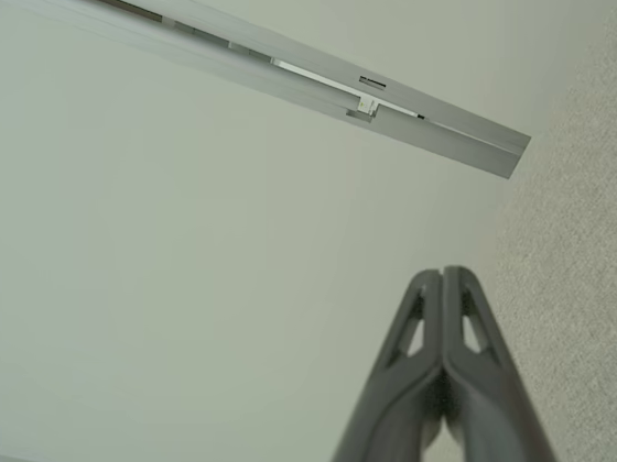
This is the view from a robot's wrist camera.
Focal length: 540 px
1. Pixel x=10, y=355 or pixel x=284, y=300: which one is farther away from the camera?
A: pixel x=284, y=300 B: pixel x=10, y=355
B: pixel x=10, y=355
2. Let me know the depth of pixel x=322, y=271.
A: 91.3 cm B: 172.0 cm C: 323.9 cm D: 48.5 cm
A: 91.3 cm
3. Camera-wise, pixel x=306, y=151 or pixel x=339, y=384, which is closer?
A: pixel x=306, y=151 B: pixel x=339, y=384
A: pixel x=306, y=151
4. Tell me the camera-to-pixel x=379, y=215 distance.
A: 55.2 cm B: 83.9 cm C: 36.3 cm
B: 83.9 cm
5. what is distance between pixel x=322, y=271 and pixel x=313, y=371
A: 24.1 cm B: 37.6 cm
A: 24.1 cm
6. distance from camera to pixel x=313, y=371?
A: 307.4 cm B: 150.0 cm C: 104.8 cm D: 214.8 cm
C: 104.8 cm
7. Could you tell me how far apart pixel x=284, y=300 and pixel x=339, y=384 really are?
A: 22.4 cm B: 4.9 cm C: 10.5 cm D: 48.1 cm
A: 22.4 cm
